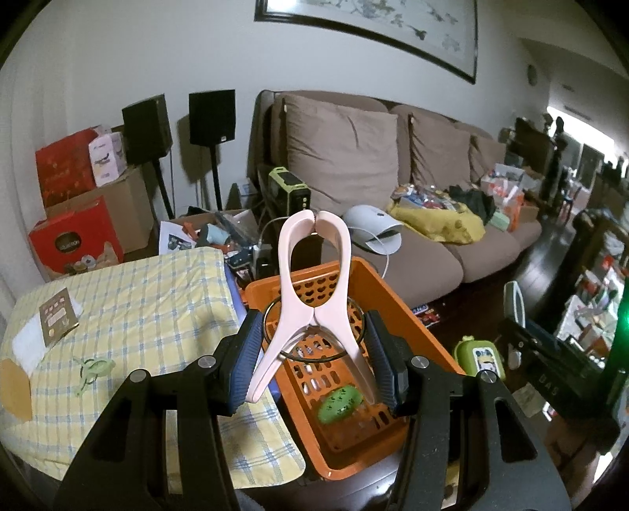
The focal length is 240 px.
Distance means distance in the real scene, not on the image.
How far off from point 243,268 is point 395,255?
47.8 cm

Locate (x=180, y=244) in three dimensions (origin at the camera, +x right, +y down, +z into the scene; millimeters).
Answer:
(-423, -25, 695)

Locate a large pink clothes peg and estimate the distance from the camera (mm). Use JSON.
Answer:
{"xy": [314, 275], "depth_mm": 453}

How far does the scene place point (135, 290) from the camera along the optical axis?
1.092 ft

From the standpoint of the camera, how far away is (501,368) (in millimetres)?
591

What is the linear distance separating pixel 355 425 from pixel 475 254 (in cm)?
85.6

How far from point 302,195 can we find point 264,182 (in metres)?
0.32

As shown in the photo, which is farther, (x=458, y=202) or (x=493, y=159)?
(x=493, y=159)

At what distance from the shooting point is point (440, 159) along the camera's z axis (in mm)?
1126

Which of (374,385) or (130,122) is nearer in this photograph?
(374,385)

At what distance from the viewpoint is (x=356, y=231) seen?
78.0cm

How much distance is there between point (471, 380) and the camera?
61mm

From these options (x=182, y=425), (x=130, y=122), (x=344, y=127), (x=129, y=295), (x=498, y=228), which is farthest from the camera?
(x=498, y=228)

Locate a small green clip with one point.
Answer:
[92, 370]

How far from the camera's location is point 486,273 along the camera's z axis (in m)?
0.87

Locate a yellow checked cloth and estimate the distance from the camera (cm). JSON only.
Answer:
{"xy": [137, 315], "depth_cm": 29.3}

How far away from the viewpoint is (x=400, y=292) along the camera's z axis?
0.67 meters

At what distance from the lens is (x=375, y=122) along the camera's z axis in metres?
0.96

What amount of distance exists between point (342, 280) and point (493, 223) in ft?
4.30

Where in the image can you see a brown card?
[59,317]

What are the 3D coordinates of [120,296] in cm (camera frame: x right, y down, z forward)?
(-33.1, 7.5, 31.6)

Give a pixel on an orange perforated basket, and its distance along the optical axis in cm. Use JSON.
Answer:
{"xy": [409, 318], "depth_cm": 35.9}
